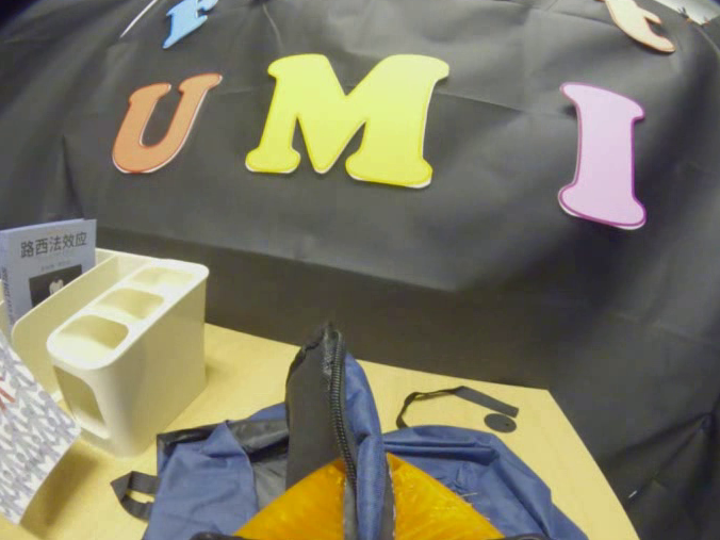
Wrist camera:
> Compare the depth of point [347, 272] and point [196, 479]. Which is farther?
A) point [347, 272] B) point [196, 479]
A
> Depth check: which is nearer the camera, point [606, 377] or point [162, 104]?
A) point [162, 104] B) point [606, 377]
B
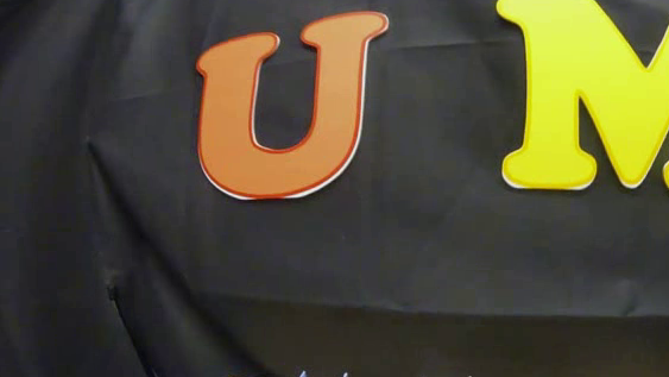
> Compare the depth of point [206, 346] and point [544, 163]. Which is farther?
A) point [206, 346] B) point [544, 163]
A
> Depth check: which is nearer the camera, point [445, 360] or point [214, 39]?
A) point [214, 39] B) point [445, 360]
B
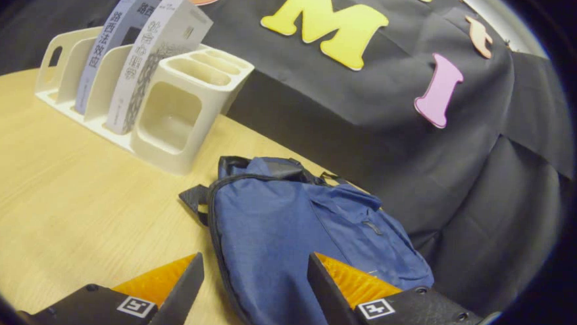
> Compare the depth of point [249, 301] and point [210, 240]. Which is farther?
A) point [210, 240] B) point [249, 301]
A
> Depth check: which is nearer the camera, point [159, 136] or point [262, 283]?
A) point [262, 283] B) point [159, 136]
A
